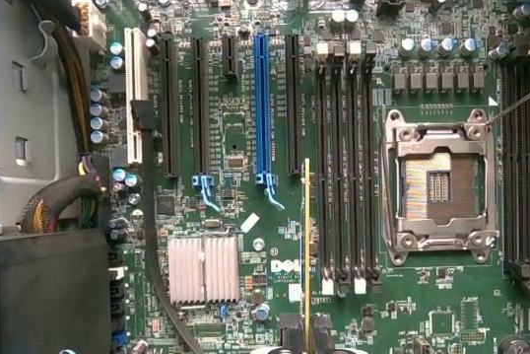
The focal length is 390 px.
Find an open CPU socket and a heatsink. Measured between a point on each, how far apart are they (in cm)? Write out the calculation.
Open CPU socket: at (442, 184), depth ≈ 26.0 cm
Heatsink: at (202, 268), depth ≈ 25.6 cm
Offset in the image plane ≈ 17.0 cm
Depth offset = 26.0 − 25.6 = 0.4 cm
Total distance = √(offset in the image plane² + depth offset²) = √(17.0² + 0.4²) = 17.0 cm
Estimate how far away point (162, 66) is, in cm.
25.4
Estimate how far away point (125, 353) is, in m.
0.26
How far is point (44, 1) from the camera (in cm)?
19.8
